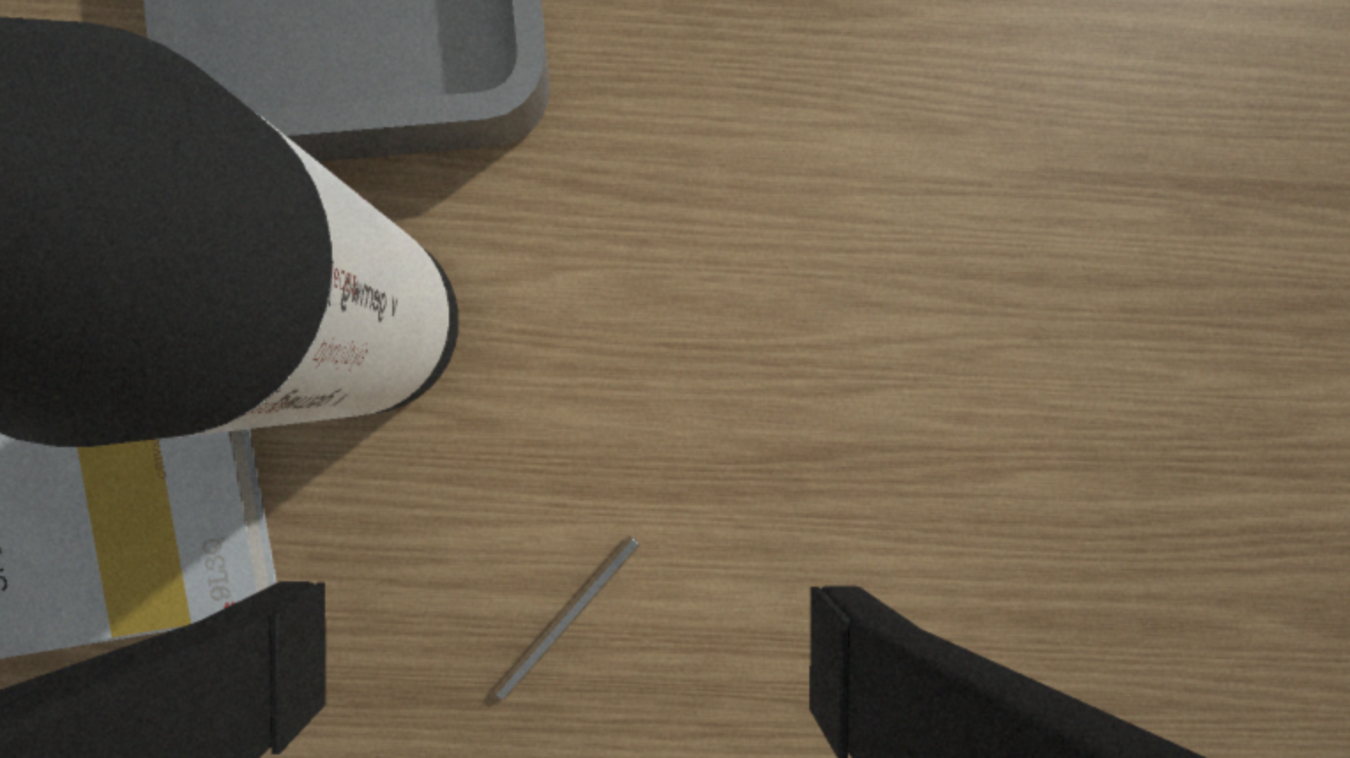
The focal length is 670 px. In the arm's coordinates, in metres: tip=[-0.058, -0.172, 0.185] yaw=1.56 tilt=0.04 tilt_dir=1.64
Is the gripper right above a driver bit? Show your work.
Driver bit: pixel (566, 617)
Going straight down, the gripper lands at: (580, 531)
Offset right in the picture ≈ -0.004 m
Offset up in the picture ≈ -0.026 m
Picture right, in the arm's axes = (cos(yaw), sin(yaw)) = (cos(1.56), sin(1.56)) = (0.011, 1.000)
Picture up, in the arm's axes = (-sin(yaw), cos(yaw)) = (-1.000, 0.011)
Move = offset right × picture right + offset up × picture up = -0.004 × (0.011, 1.000) + (-0.026) × (-1.000, 0.011) = (0.026, -0.004) m
Goal = tip + move = (-0.058, -0.172) + (0.026, -0.004) = (-0.032, -0.176) m
Distance to move = √(0.026² + (-0.004)²) = 0.026 m
Lined up (within 0.02 m)? 0.026 ≥ 0.02, so no
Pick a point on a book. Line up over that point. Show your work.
Book: pixel (41, 536)
Going straight down, the gripper lands at: (580, 531)
Offset right in the picture ≈ -0.159 m
Offset up in the picture ≈ 0.002 m
Picture right, in the arm's axes = (cos(yaw), sin(yaw)) = (cos(1.56), sin(1.56)) = (0.011, 1.000)
Picture up, in the arm's axes = (-sin(yaw), cos(yaw)) = (-1.000, 0.011)
Move = offset right × picture right + offset up × picture up = -0.159 × (0.011, 1.000) + 0.002 × (-1.000, 0.011) = (-0.004, -0.159) m
Goal = tip + move = (-0.058, -0.172) + (-0.004, -0.159) = (-0.062, -0.331) m
Distance to move = √((-0.004)² + (-0.159)²) = 0.159 m
Lined up already (within 0.02 m)? 0.159 ≥ 0.02, so no
